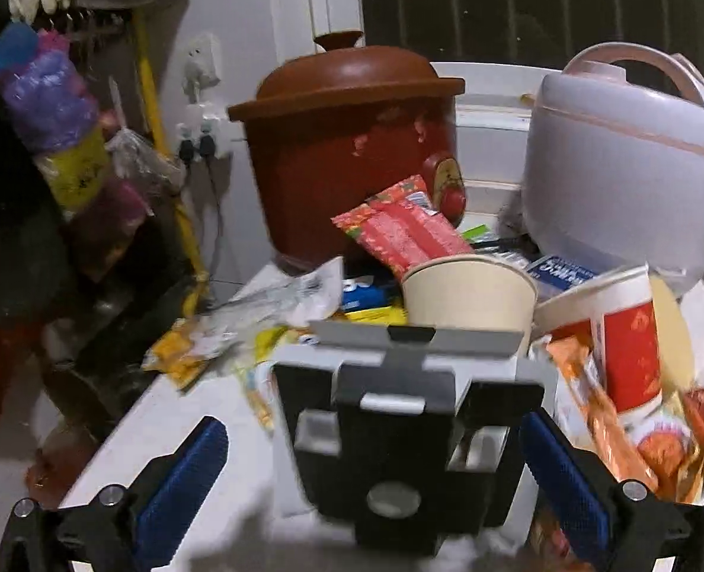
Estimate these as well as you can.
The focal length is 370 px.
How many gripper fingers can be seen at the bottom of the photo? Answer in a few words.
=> Two gripper fingers
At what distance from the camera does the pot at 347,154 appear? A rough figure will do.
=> 268 millimetres.
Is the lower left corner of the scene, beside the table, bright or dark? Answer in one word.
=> Dark
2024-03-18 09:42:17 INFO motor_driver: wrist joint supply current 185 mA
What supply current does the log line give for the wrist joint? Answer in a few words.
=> 185 mA
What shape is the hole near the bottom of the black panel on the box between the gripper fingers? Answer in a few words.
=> A rounded oval
